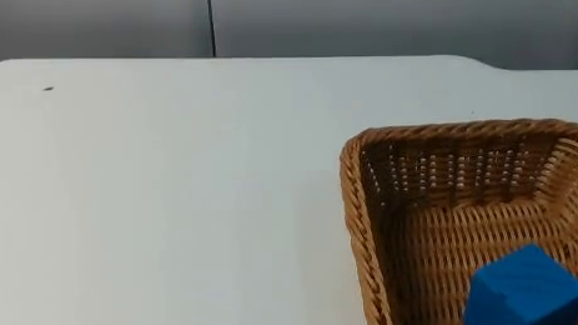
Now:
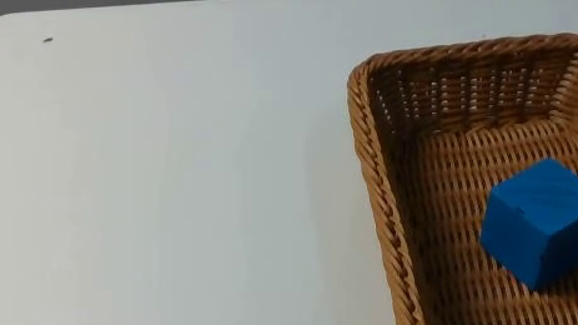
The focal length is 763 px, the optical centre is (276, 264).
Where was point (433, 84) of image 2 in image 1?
[423, 160]
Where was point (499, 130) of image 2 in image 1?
[485, 208]
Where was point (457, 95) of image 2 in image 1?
[445, 172]
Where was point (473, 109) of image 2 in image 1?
[460, 186]
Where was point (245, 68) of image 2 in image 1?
[240, 129]
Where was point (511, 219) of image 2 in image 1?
[493, 303]
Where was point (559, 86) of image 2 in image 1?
[544, 169]
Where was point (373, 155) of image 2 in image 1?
[363, 230]
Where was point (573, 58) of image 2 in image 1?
[558, 143]
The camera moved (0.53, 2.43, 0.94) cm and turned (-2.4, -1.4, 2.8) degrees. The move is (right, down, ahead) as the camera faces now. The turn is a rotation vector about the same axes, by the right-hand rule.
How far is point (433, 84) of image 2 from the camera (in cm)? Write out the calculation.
Same point in image 1: (423, 160)
Lens distortion: small
With the camera's turn undone = (423, 160) rotated by (2.4, 1.4, -2.8) degrees = (437, 119)
Disparity in y = 119 - 84 = 35 px
Pixels from centre = 119 - 264 = -145 px
Depth = (focal length * move down - pixels from centre * move ahead) / disparity = (763 * 2.43 - (-145) * 0.94) / 35 = (1854.09 - (-136.3)) / 35 = 1990.39 / 35 = 56.9 cm
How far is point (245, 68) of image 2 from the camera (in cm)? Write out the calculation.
Same point in image 1: (240, 129)
Lens distortion: small
With the camera's turn undone = (240, 129) rotated by (2.4, 1.4, -2.8) degrees = (251, 97)
Disparity in y = 97 - 68 = 29 px
Pixels from centre = 97 - 264 = -167 px
Depth = (focal length * move down - pixels from centre * move ahead) / disparity = (763 * 2.43 - (-167) * 0.94) / 29 = (1854.09 - (-156.98)) / 29 = 2011.07 / 29 = 69.3 cm
